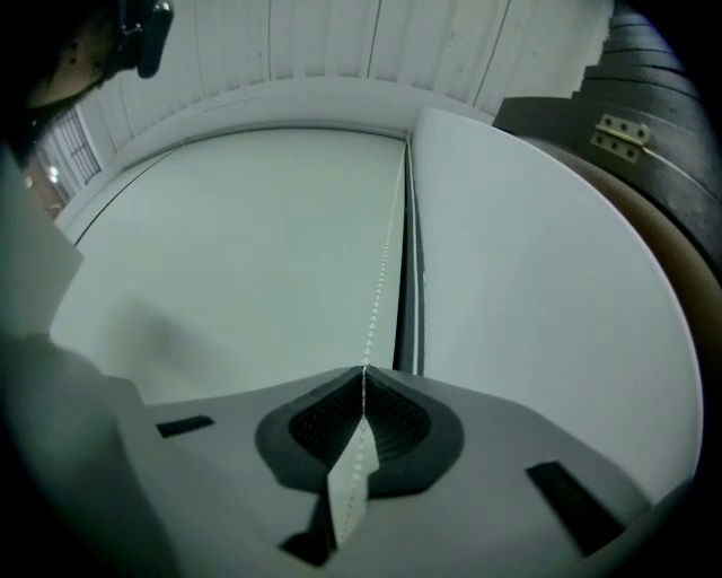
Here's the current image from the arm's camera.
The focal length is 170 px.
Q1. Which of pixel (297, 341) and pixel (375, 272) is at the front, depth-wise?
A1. pixel (297, 341)

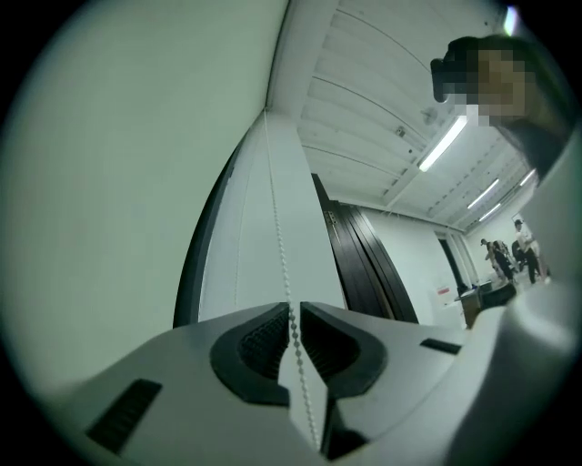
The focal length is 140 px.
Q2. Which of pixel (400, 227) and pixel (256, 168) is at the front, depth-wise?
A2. pixel (256, 168)

